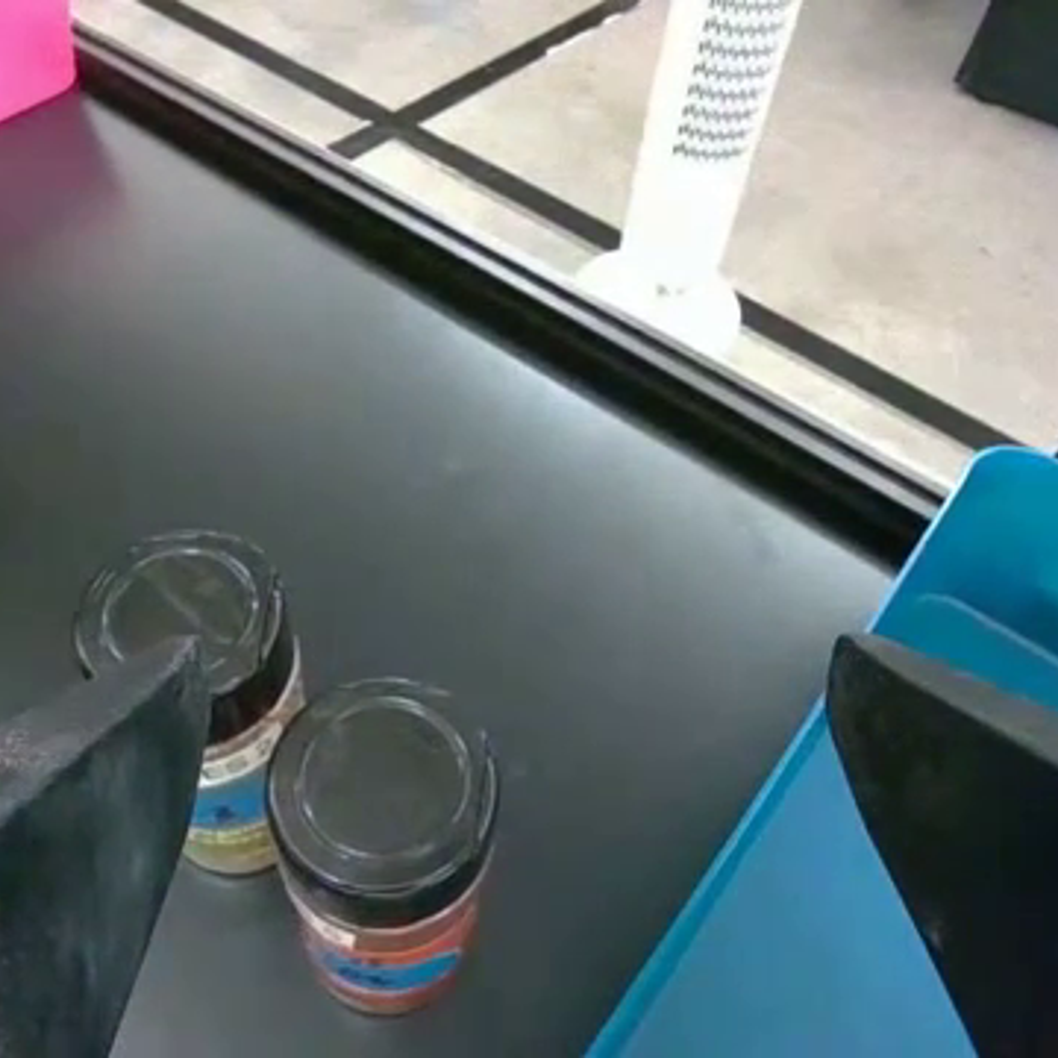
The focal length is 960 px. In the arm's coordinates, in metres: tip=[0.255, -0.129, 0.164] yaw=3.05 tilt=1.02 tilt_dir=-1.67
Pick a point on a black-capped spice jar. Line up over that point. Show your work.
Black-capped spice jar: at (380, 783)
Where the gripper would land: (478, 1012)
Offset right in the image ≈ -0.022 m
Offset up in the image ≈ 0.019 m
Image right, in the arm's axes = (cos(yaw), sin(yaw)) = (cos(3.05), sin(3.05)) = (-0.996, 0.091)
Image up, in the arm's axes = (-sin(yaw), cos(yaw)) = (-0.091, -0.996)
Move = offset right × image right + offset up × image up = -0.022 × (-0.996, 0.091) + 0.019 × (-0.091, -0.996) = (0.020, -0.021) m
Target = tip + move = (0.255, -0.129) + (0.020, -0.021) = (0.275, -0.150) m
Length of the move = √(0.020² + (-0.021)²) = 0.029 m
Lined up before moving (within 0.02 m)? 0.029 ≥ 0.02, so no
